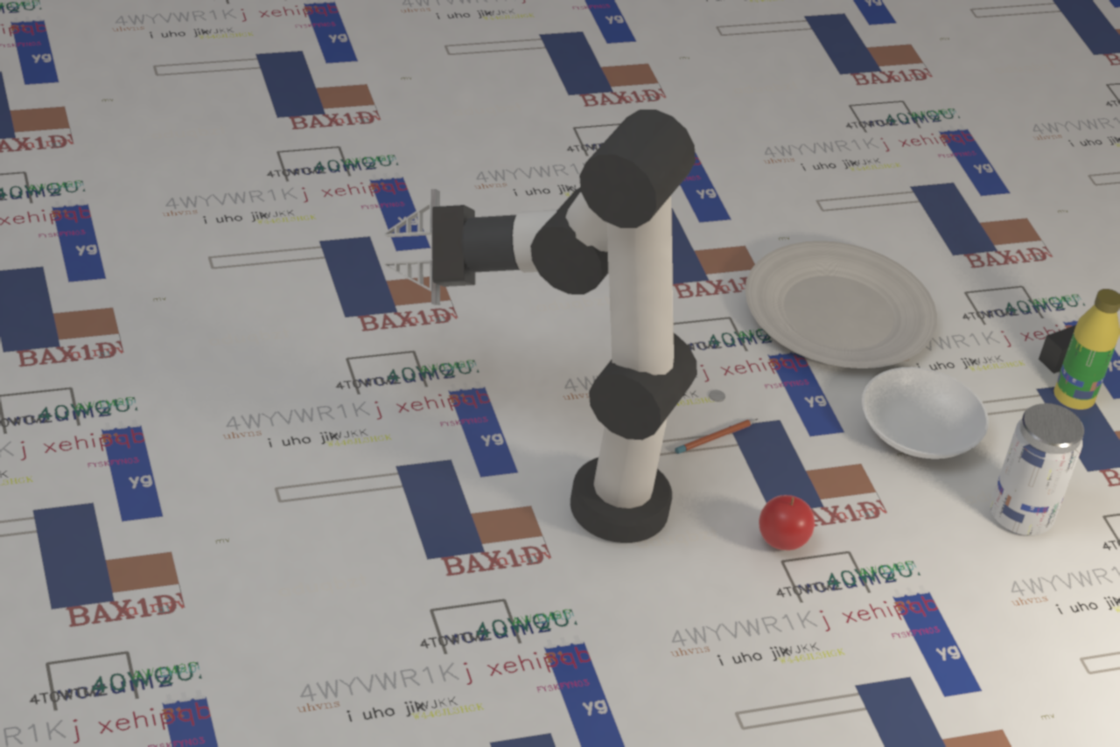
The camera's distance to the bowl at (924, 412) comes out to 2.8 m.
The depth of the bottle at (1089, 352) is 2.8 m.
